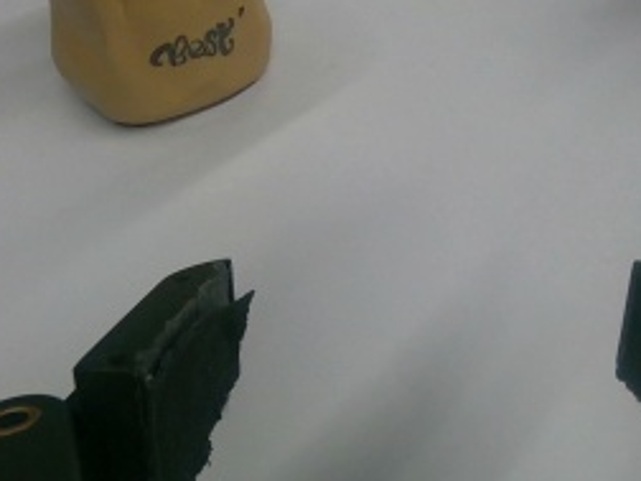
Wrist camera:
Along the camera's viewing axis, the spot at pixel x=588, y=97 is 10 in out.
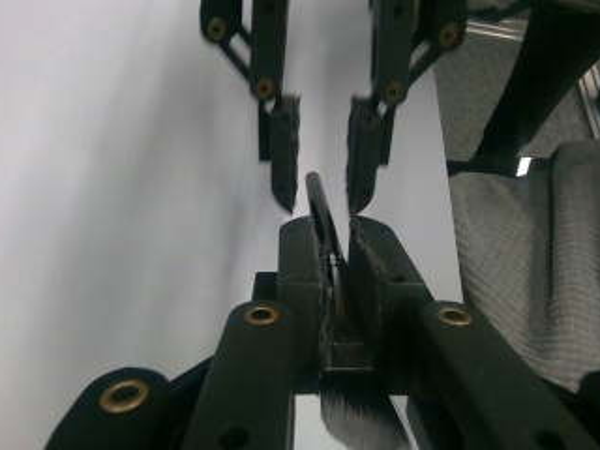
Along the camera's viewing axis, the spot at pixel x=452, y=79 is 44 in out.
